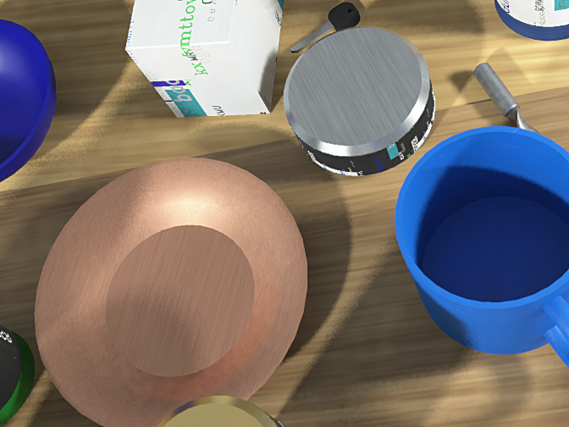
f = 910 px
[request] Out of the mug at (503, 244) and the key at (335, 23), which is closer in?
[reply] The mug.
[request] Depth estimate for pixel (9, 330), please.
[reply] About 21.2in.
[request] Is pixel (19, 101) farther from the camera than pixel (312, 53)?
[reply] Yes.
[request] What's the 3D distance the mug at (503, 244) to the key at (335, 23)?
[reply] About 7.2in.
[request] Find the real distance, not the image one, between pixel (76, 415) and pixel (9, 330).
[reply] About 2.6in.
